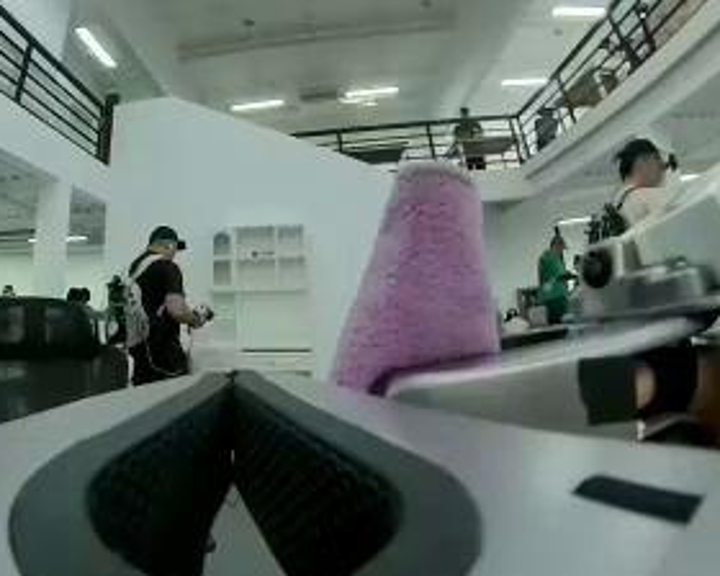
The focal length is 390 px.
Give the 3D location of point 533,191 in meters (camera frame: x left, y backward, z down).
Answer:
(-2.452, -5.373, -1.227)

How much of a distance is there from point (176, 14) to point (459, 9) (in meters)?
4.773

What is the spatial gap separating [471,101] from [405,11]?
115.18 inches

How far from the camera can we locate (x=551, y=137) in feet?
18.550

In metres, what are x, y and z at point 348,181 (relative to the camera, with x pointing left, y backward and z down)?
(0.083, -3.672, -1.015)

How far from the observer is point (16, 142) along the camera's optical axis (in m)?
1.930

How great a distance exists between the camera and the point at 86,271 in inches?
204.34

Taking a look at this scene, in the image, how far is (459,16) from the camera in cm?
581.5

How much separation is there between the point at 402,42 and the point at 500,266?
4153 millimetres

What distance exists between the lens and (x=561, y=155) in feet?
15.849

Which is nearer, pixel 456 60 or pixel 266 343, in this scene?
pixel 266 343

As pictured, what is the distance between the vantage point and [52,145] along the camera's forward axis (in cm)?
237.1

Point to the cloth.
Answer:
[420, 279]

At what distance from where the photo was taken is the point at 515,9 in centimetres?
512.1

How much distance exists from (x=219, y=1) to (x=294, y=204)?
383.7cm

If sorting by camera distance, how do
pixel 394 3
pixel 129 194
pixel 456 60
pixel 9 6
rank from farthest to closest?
pixel 456 60 > pixel 394 3 > pixel 129 194 > pixel 9 6

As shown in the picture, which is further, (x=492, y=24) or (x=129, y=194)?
(x=492, y=24)

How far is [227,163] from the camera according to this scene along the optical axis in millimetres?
3541
